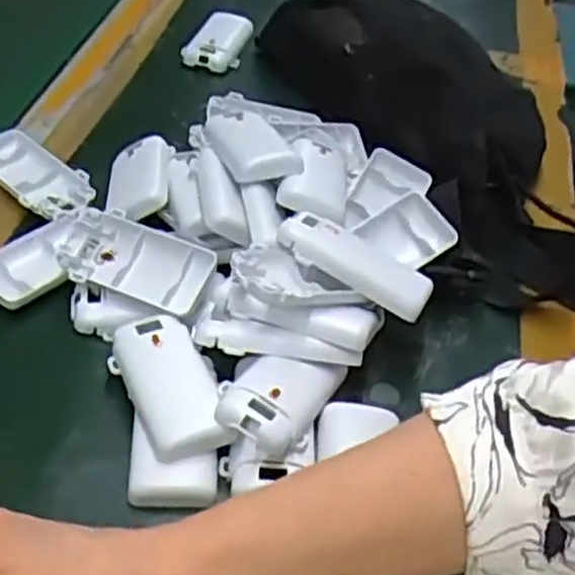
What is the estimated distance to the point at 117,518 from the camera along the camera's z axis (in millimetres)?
382

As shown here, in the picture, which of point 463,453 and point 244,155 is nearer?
point 463,453

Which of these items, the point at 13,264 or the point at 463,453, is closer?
the point at 463,453

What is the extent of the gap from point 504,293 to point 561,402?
9.22 inches

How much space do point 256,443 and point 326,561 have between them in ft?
0.406

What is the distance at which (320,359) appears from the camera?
429mm

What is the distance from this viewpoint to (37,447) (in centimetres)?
38.9

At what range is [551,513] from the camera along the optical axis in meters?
0.287

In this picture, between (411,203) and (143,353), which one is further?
(411,203)

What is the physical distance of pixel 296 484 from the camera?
0.274 metres

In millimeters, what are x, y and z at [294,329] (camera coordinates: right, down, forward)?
(4, 23, 434)

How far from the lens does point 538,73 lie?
762 millimetres

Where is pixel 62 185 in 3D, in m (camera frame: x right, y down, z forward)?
(-0.160, -0.072, 0.553)

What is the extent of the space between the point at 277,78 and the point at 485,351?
35.8 centimetres

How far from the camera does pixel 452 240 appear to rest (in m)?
0.494

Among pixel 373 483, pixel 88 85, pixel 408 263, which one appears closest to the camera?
pixel 373 483

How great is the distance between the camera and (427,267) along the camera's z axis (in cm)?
49.2

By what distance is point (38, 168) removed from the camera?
55.7cm

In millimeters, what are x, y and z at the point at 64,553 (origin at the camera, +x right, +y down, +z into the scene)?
(-67, 79, 230)

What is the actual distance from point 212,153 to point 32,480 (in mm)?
251

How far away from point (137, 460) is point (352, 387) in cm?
13.0

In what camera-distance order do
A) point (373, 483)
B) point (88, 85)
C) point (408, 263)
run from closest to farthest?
point (373, 483), point (408, 263), point (88, 85)

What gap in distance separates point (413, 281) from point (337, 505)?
0.215 m
